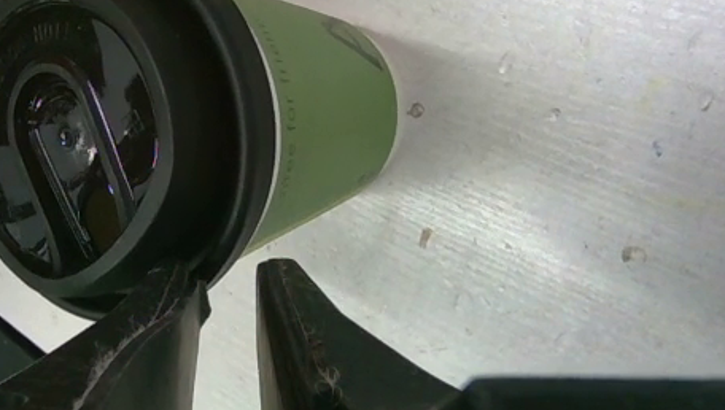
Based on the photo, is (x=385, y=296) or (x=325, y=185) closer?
(x=325, y=185)

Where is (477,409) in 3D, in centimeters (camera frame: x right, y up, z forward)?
(0.5, -1.0, 3.5)

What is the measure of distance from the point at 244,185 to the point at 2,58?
0.063 m

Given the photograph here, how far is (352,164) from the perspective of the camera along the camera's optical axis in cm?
20.5

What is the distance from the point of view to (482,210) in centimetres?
23.3

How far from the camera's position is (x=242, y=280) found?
284 millimetres

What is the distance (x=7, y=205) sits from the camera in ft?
0.492

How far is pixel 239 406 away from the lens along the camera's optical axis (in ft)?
0.976

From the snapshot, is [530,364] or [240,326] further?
[240,326]

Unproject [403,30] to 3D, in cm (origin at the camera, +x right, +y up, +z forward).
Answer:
(1.3, 5.8, 23.4)

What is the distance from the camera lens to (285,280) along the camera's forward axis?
123 millimetres

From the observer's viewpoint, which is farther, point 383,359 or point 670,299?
point 670,299

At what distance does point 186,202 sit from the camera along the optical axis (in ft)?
0.445

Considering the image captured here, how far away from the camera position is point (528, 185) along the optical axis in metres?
0.225

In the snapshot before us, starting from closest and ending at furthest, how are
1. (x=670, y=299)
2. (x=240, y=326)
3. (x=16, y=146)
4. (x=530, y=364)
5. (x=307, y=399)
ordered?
1. (x=307, y=399)
2. (x=16, y=146)
3. (x=670, y=299)
4. (x=530, y=364)
5. (x=240, y=326)

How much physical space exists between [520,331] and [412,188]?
0.058 metres

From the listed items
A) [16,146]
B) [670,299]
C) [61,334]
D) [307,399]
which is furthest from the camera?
[61,334]

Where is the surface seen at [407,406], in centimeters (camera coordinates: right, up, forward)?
(0.4, -2.1, 7.3)

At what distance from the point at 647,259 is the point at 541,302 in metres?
0.034

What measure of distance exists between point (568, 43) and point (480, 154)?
42 millimetres

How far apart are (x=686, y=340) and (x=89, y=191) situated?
0.170 meters

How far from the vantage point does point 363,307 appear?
260 mm
